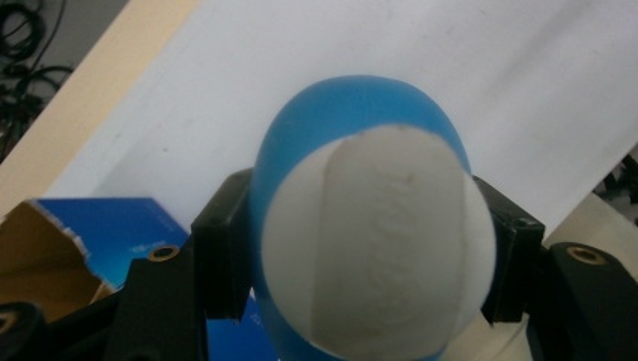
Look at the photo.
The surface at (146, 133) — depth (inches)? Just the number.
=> 16.3
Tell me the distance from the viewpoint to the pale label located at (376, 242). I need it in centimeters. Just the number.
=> 6.4
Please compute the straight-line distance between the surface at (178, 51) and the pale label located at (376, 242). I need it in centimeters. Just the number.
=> 43.3
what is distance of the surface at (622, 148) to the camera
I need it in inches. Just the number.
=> 14.0
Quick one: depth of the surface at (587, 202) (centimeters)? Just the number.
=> 48.4
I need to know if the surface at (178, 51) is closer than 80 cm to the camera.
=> Yes.
